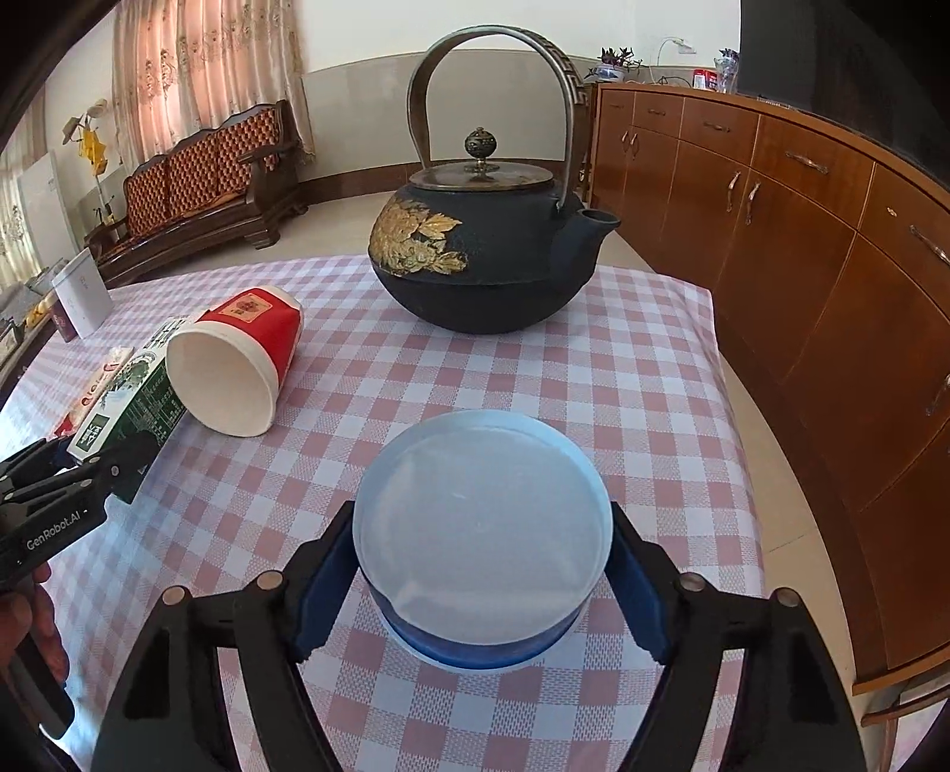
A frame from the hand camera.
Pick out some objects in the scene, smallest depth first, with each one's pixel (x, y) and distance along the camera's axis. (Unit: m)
1. red paper cup: [228, 367]; 0.158 m
2. black teapot: [480, 246]; 0.164 m
3. wooden cabinet: [706, 198]; 0.817 m
4. wooden cabinet: [651, 158]; 1.044 m
5. wooden cabinet: [616, 114]; 1.178 m

